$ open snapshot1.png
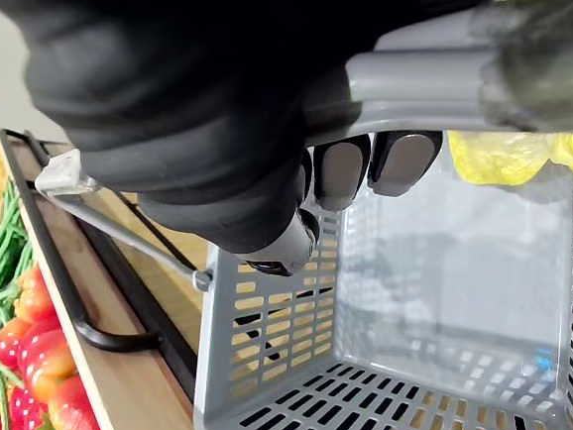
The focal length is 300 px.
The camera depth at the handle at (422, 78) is 0.069m.
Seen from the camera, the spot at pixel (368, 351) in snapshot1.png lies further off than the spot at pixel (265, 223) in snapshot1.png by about 0.251m.
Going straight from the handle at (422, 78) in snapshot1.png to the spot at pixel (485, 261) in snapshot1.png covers 0.276m.
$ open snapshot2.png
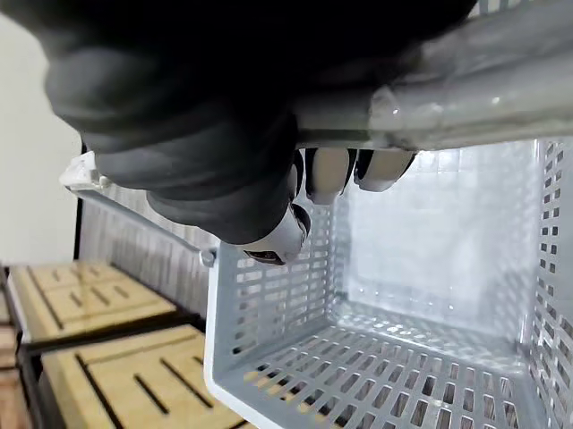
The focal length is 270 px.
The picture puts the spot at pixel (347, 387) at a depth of 0.276m.
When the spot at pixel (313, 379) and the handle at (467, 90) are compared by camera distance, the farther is the spot at pixel (313, 379).
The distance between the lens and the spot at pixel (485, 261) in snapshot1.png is 0.282m.
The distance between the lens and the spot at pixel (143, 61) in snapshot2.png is 0.041m.
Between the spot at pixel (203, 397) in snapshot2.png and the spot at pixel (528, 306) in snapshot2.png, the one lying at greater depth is the spot at pixel (203, 397) in snapshot2.png.
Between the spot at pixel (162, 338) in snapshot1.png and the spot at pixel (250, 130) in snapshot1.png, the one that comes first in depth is the spot at pixel (250, 130) in snapshot1.png.
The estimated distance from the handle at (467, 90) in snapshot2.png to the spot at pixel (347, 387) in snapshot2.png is 0.297m.
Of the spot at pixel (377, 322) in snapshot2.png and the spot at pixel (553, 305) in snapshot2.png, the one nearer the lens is the spot at pixel (553, 305) in snapshot2.png.
